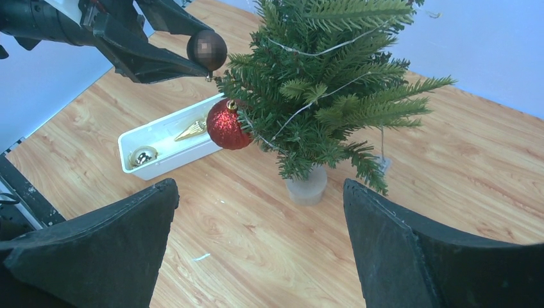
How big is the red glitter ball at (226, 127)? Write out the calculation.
Physical size ~ 5.3 cm
Edges: (216, 103), (235, 149)
Size in pixels = sqrt((235 - 216)**2 + (149 - 103)**2) = 50 px
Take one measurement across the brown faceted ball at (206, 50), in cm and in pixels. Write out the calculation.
Physical size ~ 4.1 cm
Edges: (199, 63), (217, 33)
Size in pixels = sqrt((217 - 199)**2 + (63 - 33)**2) = 35 px
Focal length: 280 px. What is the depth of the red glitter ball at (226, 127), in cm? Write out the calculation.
Distance = focal length * physical size / size in pixels = 280 * 5.3 / 50 = 29.7 cm
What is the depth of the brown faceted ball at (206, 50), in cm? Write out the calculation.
Distance = focal length * physical size / size in pixels = 280 * 4.1 / 35 = 32.8 cm
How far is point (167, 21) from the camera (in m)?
0.32
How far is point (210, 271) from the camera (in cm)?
47.6
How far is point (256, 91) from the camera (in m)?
0.26
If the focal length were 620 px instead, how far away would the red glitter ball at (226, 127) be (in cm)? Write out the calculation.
Distance = focal length * physical size / size in pixels = 620 * 5.3 / 50 = 65.7 cm
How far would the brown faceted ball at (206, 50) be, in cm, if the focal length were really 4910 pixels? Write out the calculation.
Distance = focal length * physical size / size in pixels = 4910 * 4.1 / 35 = 575.2 cm
